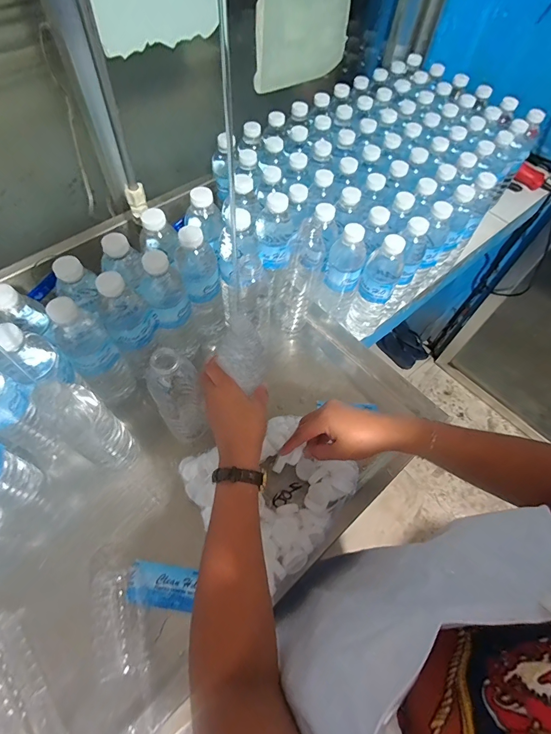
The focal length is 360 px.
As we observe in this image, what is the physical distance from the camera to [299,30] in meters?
0.664

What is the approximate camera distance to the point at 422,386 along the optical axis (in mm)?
1647

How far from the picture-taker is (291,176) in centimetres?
70.5

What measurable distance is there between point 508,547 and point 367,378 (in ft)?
1.220

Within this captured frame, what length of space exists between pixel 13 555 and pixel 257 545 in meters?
0.364

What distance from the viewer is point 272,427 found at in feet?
1.754

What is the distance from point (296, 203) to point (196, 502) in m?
0.495

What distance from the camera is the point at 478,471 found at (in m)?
0.414

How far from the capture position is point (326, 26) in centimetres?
69.3

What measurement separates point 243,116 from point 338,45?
0.237 metres

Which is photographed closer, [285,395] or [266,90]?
[285,395]

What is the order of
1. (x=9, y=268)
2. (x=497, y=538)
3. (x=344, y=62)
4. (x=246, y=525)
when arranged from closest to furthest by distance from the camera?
(x=497, y=538), (x=246, y=525), (x=9, y=268), (x=344, y=62)

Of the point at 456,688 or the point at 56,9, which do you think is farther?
the point at 56,9

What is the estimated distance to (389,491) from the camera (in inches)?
54.19

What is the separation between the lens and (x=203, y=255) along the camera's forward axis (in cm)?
53.7

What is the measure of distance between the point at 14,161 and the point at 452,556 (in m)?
0.768

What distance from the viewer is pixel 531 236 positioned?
113.2cm

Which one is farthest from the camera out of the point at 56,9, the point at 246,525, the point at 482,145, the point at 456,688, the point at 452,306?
the point at 452,306

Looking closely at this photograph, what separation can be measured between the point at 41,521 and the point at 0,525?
0.154 ft

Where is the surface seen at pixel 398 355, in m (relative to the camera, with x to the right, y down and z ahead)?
(0.569, -0.047, 1.689)

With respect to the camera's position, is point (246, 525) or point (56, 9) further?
point (56, 9)

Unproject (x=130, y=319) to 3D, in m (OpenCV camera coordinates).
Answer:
(-0.193, -0.061, 0.483)

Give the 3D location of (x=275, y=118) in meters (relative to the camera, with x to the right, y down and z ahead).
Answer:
(-0.001, -0.473, 0.718)
